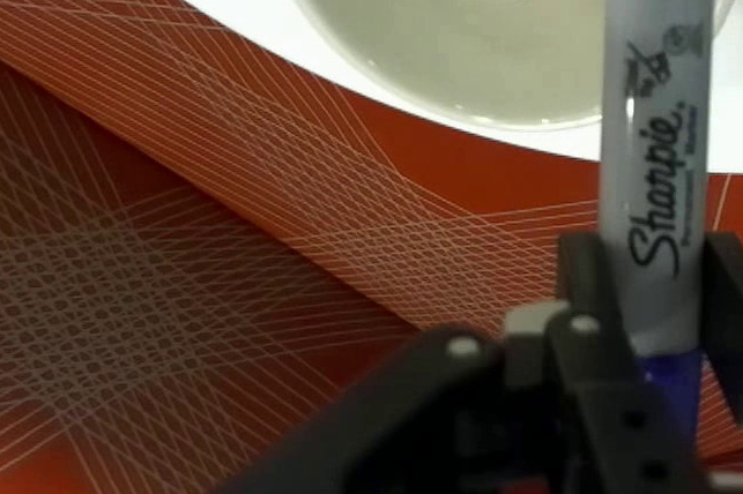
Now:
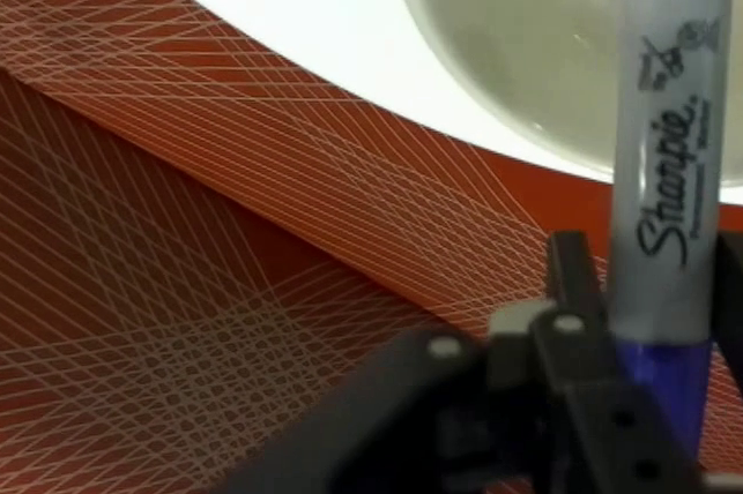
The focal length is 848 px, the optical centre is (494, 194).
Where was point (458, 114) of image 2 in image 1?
[316, 51]
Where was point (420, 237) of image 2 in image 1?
[279, 169]
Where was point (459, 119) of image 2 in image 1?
[317, 55]
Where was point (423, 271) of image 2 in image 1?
[280, 203]
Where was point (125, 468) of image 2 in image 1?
out of view
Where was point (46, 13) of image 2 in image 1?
out of view
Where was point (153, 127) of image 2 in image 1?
[6, 34]
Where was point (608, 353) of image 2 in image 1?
on the gripper
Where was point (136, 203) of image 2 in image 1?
out of view
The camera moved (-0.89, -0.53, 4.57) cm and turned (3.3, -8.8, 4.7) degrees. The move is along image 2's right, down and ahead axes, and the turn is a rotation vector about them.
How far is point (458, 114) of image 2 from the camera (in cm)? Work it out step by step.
In image 1: (316, 51)
Lens distortion: small
With the camera's turn undone = (316, 51) rotated by (-3.3, 8.8, -4.7) degrees = (441, 113)
Shift in x = 441 - 458 = -17 px
Pixels from centre = 441 - 494 = -53 px
Depth = (focal length * move right - pixels from centre * move ahead) / shift = (848 * (-0.89) - (-53) * 4.57) / (-17) = (-754.72 - (-242.21)) / (-17) = -512.51 / (-17) = 30.1 cm
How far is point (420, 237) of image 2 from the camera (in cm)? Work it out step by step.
In image 1: (279, 169)
Lens distortion: small
With the camera's turn undone = (279, 169) rotated by (-3.3, 8.8, -4.7) degrees = (414, 230)
Shift in y = 230 - 237 = -7 px, too small to triangulate
Depth by eye ~ 82.2 cm
